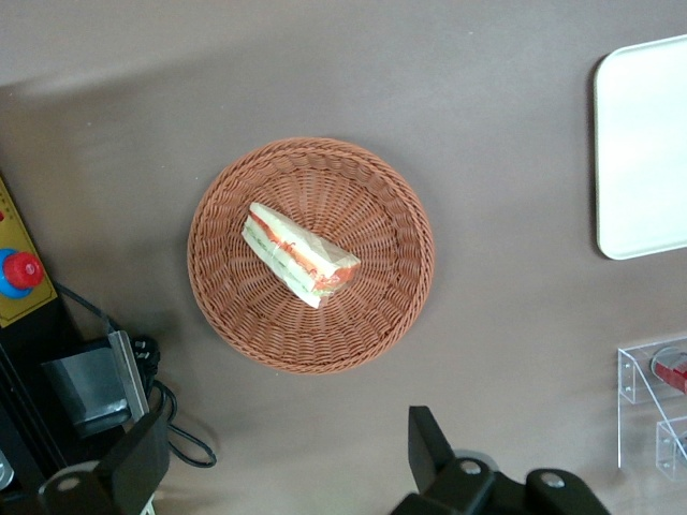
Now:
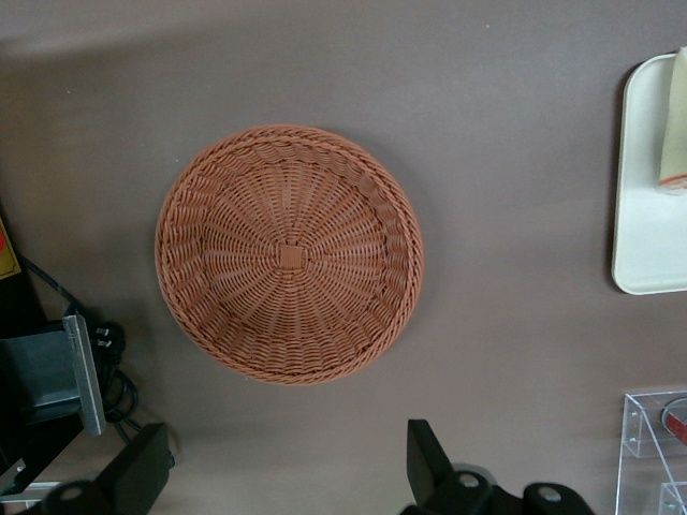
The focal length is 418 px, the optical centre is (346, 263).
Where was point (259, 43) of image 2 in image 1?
[265, 64]
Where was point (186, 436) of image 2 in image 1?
[224, 434]
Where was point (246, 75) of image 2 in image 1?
[255, 94]
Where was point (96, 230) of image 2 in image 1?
[124, 250]
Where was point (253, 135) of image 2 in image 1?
[272, 150]
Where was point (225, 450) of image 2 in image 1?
[263, 442]
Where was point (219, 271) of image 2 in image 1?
[245, 277]
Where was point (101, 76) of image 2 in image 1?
[119, 106]
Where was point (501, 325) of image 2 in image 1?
[505, 299]
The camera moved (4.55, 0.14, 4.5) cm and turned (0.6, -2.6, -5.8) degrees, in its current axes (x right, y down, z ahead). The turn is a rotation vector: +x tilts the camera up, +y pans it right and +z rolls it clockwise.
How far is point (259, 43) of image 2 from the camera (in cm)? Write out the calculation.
Match in image 1: (265, 64)
Lens distortion: small
With the camera's turn undone = (265, 64) rotated by (-0.6, 2.6, 5.8) degrees = (305, 65)
Shift in x = 305 − 259 = 46 px
Pixels from centre = 305 − 346 = -41 px
Depth = (focal length × move right − pixels from centre × move ahead) ÷ shift = (418 × 4.55 − (-41) × 4.5) ÷ 46 = (1901.9 − (-184.5)) ÷ 46 = 2086.4 ÷ 46 = 45.4 cm
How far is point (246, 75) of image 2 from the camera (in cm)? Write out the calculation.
Match in image 1: (255, 94)
Lens distortion: small
With the camera's turn undone = (255, 94) rotated by (-0.6, 2.6, 5.8) degrees = (292, 93)
Shift in x = 292 − 246 = 46 px
Pixels from centre = 292 − 346 = -54 px
Depth = (focal length × move right − pixels from centre × move ahead) ÷ shift = (418 × 4.55 − (-54) × 4.5) ÷ 46 = (1901.9 − (-243)) ÷ 46 = 2144.9 ÷ 46 = 46.6 cm
